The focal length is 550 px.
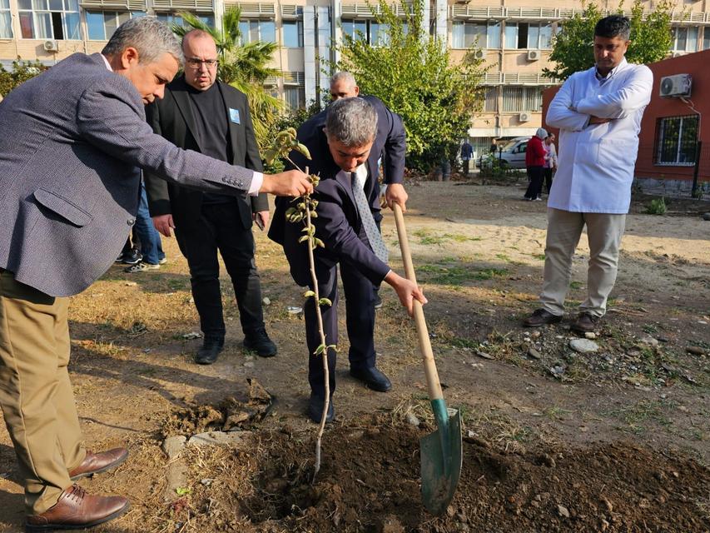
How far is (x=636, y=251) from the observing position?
6820 millimetres

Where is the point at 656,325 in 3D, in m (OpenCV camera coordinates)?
(2.20, 0.43, 4.00)

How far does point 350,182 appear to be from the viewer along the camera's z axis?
2.60 m

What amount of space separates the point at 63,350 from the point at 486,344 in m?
2.64

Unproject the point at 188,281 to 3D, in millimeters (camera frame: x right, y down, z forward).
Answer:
(-1683, 156, 5531)

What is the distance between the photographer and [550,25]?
96.8 feet

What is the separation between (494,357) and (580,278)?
2.37 m

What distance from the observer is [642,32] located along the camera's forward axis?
20.2m

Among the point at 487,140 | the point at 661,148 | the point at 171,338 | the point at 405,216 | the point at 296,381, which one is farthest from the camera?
the point at 487,140

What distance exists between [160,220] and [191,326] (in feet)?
4.04

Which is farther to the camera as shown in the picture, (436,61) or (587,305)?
(436,61)

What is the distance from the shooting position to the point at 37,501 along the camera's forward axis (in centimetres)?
198

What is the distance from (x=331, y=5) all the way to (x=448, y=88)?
40.0 ft

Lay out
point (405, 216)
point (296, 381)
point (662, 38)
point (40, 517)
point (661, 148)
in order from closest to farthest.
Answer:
point (40, 517), point (296, 381), point (405, 216), point (661, 148), point (662, 38)

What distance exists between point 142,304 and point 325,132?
3.09 meters

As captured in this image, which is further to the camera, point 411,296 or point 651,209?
point 651,209

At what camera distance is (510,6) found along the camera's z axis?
29047 millimetres

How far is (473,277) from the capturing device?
5512mm

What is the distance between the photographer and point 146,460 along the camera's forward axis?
2.48 meters

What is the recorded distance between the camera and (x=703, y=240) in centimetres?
760

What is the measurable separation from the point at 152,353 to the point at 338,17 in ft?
85.0

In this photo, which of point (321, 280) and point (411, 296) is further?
point (321, 280)

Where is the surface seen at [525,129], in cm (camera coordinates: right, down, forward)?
(948, -760, 3038)
